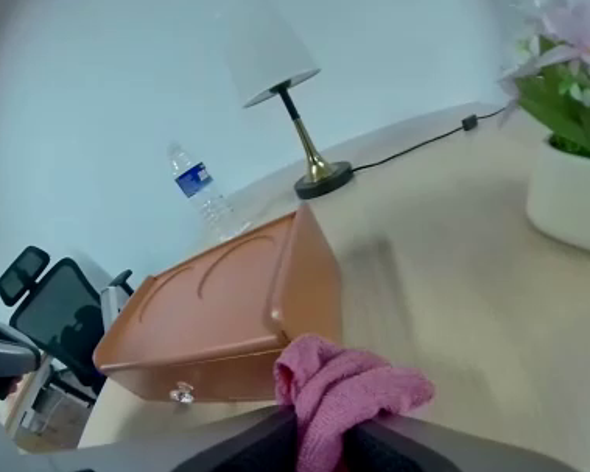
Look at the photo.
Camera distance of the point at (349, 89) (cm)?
About 76.9 cm from the camera.
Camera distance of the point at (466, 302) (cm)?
About 14.3 cm from the camera.
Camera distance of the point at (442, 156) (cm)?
About 38.4 cm from the camera.
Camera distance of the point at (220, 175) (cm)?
About 96.5 cm from the camera.
